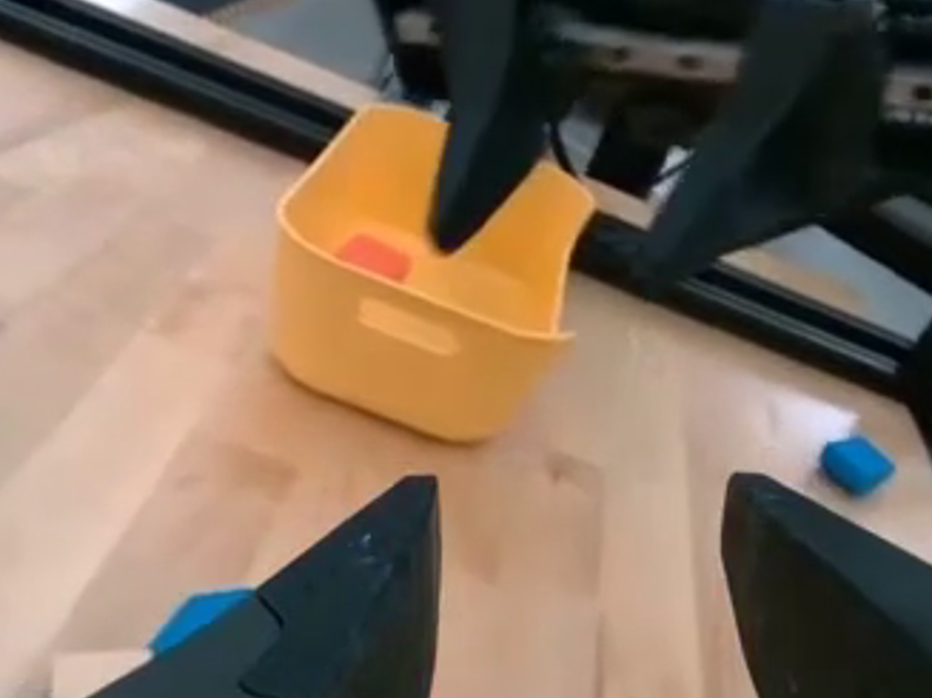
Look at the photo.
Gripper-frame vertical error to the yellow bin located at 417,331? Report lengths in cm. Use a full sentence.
The TCP, moving up or down in gripper coordinates to center on the yellow bin located at 417,331, needs to go 6.4 centimetres down.
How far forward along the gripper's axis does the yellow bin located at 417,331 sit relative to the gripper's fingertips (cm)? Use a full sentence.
To be level with the yellow bin located at 417,331, the gripper must still advance 27.9 centimetres.
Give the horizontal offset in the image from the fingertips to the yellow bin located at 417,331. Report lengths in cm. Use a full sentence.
Relative to the jaws, the side-to-side position of the yellow bin located at 417,331 is 4.3 centimetres to the left.
